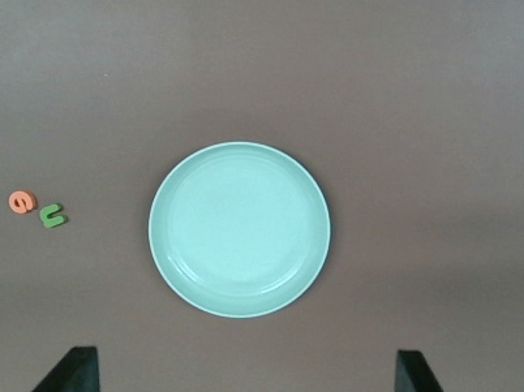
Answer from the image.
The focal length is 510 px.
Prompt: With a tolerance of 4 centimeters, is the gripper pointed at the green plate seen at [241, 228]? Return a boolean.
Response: false

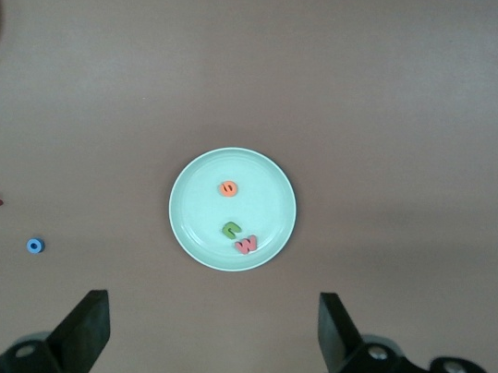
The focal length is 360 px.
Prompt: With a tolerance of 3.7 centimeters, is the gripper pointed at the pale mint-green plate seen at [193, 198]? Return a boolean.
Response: false

